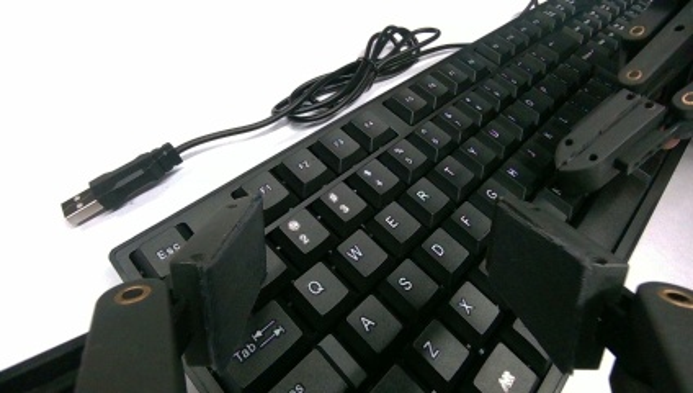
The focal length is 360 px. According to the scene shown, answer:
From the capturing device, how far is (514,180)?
153 mm

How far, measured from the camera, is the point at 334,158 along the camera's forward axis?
0.145m

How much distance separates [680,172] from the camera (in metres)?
0.198

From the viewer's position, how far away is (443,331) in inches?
4.36

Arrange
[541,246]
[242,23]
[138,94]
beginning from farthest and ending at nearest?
1. [242,23]
2. [138,94]
3. [541,246]

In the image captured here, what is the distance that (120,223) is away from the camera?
0.139 metres

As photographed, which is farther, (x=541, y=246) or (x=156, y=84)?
(x=156, y=84)

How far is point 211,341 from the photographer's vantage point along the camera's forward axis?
66 mm

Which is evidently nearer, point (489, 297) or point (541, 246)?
point (541, 246)

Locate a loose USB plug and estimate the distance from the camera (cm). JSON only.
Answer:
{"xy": [80, 203], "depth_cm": 13.5}

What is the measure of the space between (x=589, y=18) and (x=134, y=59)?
1.012 feet

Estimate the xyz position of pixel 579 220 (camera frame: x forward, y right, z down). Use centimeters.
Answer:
(14.9, 9.9, 1.0)

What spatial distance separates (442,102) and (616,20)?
19.9 centimetres

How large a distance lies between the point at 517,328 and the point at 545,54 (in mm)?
180

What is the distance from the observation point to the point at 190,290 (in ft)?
0.208

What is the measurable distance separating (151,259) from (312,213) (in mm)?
55

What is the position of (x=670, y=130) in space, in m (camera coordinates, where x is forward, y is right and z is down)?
(0.135, 0.124, -0.025)

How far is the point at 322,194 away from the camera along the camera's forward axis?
0.136 m
